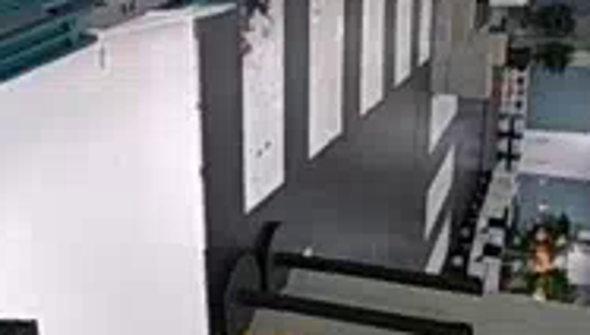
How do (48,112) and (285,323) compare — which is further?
(285,323)

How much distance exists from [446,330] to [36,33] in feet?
7.585

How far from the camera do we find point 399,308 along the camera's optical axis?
317.9 cm

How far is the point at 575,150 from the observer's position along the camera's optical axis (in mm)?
13916

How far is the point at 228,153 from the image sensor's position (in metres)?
2.485

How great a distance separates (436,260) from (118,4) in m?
8.429

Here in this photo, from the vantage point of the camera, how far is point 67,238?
48.7 cm

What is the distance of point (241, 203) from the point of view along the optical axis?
8.663ft

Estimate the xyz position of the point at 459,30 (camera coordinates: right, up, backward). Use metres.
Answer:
(1.690, 1.419, -6.956)

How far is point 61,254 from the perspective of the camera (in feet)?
1.581

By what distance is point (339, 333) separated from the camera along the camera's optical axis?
2723mm

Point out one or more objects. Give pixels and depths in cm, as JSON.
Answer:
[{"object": "teal crate", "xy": [7, 39], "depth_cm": 19.9}]

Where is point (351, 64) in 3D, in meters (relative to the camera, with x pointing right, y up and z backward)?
(0.323, 0.586, -3.857)

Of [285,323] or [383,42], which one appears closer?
[285,323]

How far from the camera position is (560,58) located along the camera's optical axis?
1362.4 cm

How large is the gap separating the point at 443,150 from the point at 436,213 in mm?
737

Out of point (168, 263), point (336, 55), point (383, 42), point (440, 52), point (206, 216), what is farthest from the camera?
point (440, 52)

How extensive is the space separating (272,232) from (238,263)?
39.4 centimetres
